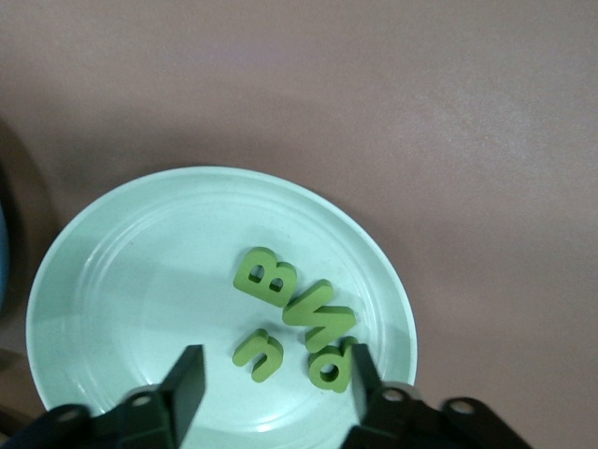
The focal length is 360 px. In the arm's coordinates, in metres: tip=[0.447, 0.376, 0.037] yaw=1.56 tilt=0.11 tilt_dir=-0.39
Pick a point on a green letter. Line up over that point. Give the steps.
Green letter: pixel (268, 280)
Spot straight below the gripper: (282, 323)
Offset right in the image ~ -0.006 m
Offset up in the image ~ 0.025 m
Image right, in the arm's axes = (cos(yaw), sin(yaw)) = (cos(1.56), sin(1.56)) = (0.011, 1.000)
Image up, in the arm's axes = (-sin(yaw), cos(yaw)) = (-1.000, 0.011)
Move = offset right * image right + offset up * image up = -0.006 * (0.011, 1.000) + 0.025 * (-1.000, 0.011) = (-0.025, -0.006) m
New position = tip + move = (0.447, 0.376) + (-0.025, -0.006) = (0.422, 0.370) m
Distance to move = sqrt((-0.025)**2 + (-0.006)**2) = 0.026 m
Lined up to begin with (within 0.02 m)? 0.026 >= 0.02, so no
